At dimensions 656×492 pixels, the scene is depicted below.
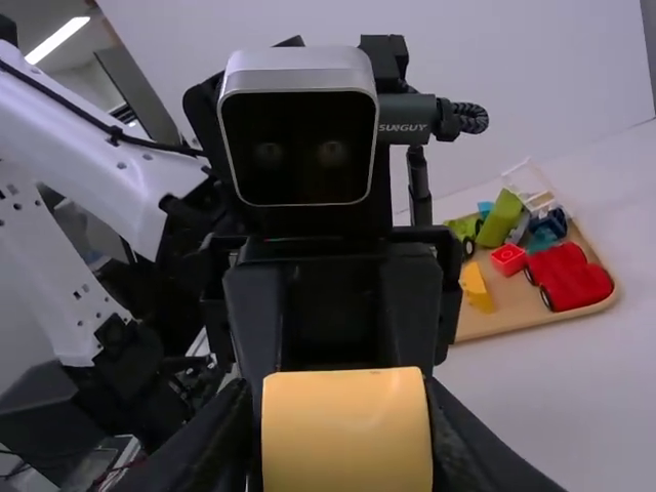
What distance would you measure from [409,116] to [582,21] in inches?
26.19

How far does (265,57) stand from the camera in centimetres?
11.0

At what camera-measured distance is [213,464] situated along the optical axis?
0.219ft

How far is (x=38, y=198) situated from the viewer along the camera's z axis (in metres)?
0.345

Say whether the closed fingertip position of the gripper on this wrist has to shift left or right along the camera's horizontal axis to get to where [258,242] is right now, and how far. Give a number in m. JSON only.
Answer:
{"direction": "left", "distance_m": 0.027}

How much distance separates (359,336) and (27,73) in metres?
0.282

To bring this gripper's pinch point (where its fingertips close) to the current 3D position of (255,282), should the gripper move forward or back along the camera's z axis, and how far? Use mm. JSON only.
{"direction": "forward", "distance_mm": 36}

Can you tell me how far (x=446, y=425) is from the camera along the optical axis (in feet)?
0.228

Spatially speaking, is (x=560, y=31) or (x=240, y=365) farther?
(x=560, y=31)

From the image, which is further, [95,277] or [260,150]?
[95,277]

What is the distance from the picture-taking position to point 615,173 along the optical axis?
579mm

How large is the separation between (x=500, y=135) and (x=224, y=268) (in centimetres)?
66.5

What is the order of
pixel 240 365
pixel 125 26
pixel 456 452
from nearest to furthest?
pixel 456 452
pixel 240 365
pixel 125 26

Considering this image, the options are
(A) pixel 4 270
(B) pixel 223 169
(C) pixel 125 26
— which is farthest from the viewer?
(C) pixel 125 26

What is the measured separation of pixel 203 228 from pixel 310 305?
0.410 ft

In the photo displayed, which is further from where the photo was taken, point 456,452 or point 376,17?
point 376,17

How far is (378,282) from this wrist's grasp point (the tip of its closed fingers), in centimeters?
5.3

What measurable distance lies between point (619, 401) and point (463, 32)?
55.0 cm

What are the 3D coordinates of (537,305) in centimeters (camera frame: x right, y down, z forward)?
(22.8, 6.1, 43.8)

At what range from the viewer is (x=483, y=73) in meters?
0.646

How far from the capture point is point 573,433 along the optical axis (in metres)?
0.317

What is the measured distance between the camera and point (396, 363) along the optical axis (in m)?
0.114

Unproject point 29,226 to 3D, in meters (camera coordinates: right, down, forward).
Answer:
(-0.254, -0.021, 0.337)

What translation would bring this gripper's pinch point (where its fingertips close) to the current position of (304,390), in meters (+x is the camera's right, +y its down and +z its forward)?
(-0.006, -0.007, -0.015)

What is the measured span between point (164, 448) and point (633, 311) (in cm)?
45.1

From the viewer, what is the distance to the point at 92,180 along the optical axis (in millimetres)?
251

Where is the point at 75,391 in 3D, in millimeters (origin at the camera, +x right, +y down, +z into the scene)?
(-265, 147, 416)
